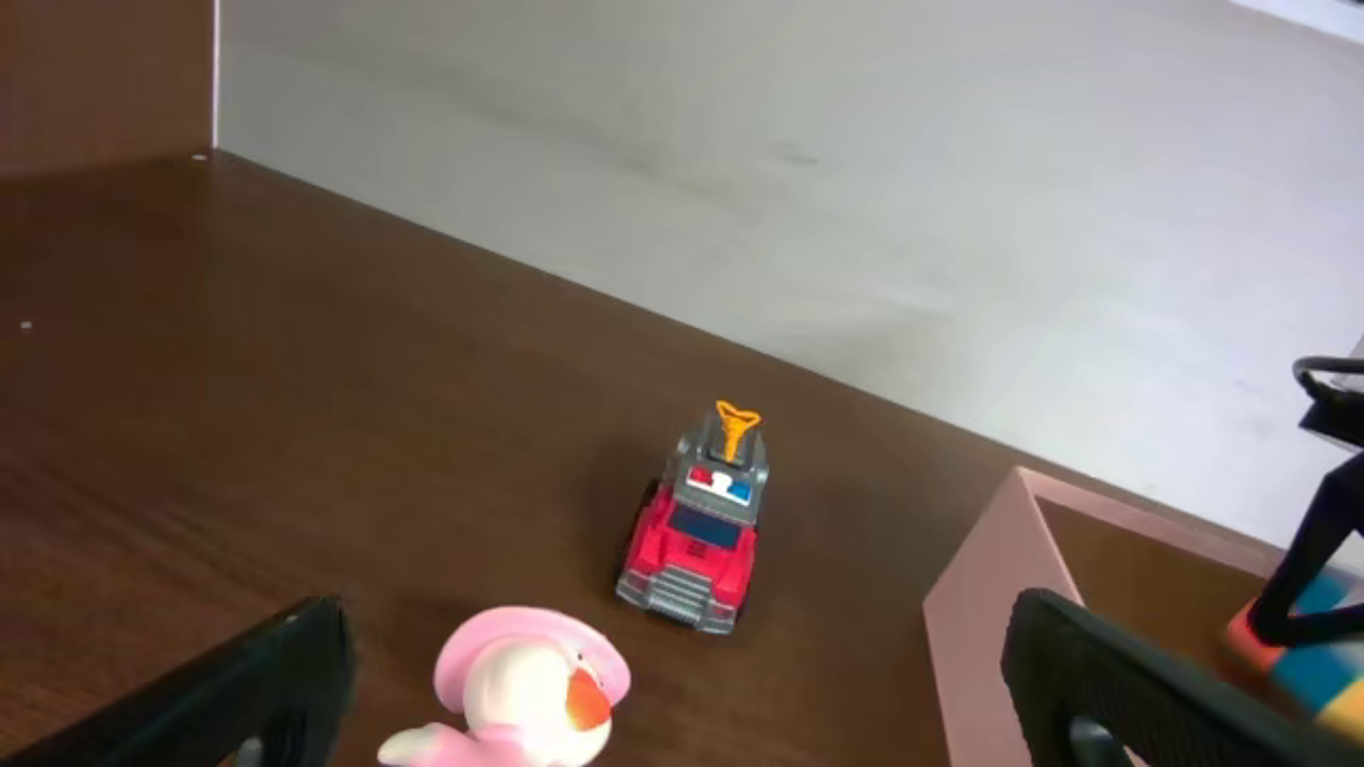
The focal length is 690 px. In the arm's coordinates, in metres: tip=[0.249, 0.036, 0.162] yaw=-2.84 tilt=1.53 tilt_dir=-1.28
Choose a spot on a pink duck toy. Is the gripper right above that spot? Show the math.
Pink duck toy: at (533, 672)
Spot straight below the gripper: below the picture
Offset right in the picture ≈ -0.011 m
Offset up in the picture ≈ 0.082 m
Picture right, in the arm's axes = (cos(yaw), sin(yaw)) = (cos(-2.84), sin(-2.84)) = (-0.955, -0.297)
Picture up, in the arm's axes = (-sin(yaw), cos(yaw)) = (0.297, -0.955)
Move = offset right · picture right + offset up · picture up = -0.011 · (-0.955, -0.297) + 0.082 · (0.297, -0.955) = (0.035, -0.075) m
New position = tip + move = (0.249, 0.036) + (0.035, -0.075) = (0.284, -0.039) m
Length of the move = √(0.035² + (-0.075)²) = 0.083 m
Lined up (within 0.02 m)? 0.083 ≥ 0.02, so no
